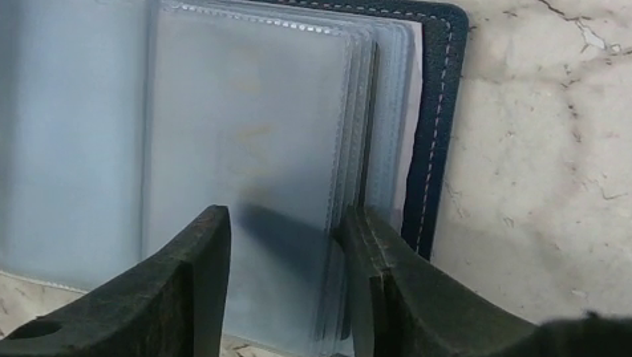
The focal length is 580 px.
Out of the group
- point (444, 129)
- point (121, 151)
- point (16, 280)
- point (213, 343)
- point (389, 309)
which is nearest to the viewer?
point (389, 309)

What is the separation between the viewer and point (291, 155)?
0.151m

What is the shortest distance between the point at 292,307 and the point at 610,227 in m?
0.085

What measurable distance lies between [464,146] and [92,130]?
0.105m

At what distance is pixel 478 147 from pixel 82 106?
0.364ft

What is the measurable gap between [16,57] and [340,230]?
0.346 feet

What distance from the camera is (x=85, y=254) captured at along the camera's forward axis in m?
0.182

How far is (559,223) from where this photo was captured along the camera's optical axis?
14.4cm

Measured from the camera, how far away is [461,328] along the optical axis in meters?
0.073

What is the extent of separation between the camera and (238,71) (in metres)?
0.148

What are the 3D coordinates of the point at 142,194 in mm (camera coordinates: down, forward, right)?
(5, 171, -51)

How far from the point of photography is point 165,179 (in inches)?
6.47

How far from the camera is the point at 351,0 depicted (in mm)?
144

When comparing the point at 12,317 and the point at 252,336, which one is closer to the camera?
the point at 252,336

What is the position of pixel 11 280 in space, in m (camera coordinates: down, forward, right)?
(0.038, 0.215, -0.114)

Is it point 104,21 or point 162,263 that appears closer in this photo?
point 162,263

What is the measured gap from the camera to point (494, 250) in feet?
0.497

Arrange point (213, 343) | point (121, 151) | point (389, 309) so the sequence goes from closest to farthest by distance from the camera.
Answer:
point (389, 309) → point (213, 343) → point (121, 151)

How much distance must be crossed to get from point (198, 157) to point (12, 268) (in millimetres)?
84

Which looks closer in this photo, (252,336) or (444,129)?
(444,129)

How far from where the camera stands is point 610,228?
14.0cm

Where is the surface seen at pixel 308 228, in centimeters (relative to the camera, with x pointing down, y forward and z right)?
(1.3, 15.6, -0.2)

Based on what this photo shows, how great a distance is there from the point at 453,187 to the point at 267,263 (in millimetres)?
55
